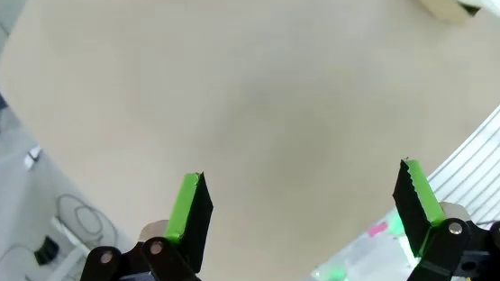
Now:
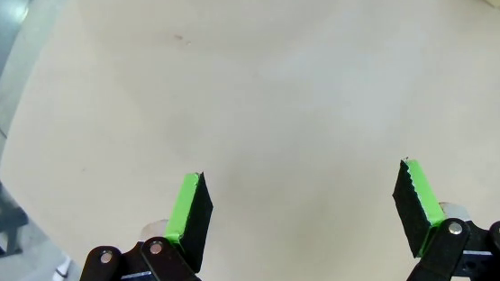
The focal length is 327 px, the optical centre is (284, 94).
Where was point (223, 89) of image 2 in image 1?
[180, 43]
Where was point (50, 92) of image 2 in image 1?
[44, 18]
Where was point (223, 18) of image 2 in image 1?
out of view
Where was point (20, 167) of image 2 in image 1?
[13, 77]
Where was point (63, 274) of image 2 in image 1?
[34, 157]
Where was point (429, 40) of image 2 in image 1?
[358, 40]
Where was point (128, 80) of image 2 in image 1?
[107, 21]
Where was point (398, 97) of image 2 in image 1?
[318, 81]
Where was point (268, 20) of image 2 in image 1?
out of view
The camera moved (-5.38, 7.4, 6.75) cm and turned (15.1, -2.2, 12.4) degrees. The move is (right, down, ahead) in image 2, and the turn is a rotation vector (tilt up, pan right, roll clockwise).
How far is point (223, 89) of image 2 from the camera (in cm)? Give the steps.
Same point in image 1: (180, 43)
Lens distortion: small
Corrected for the turn = (180, 43) rotated by (-15.1, 2.2, -12.4) degrees = (194, 151)
Parallax in y = 151 - 89 = 62 px
Pixels from centre = 151 - 94 = 57 px
Depth = (focal length × move down - pixels from centre × move ahead) / parallax = (327 × 7.4 - 57 × 6.75) / 62 = (2419.8 - 384.75) / 62 = 2035.05 / 62 = 32.8 cm
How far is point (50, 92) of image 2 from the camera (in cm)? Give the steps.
Same point in image 1: (44, 18)
Lens distortion: too large to triangulate
Estimated depth ≈ 34.5 cm
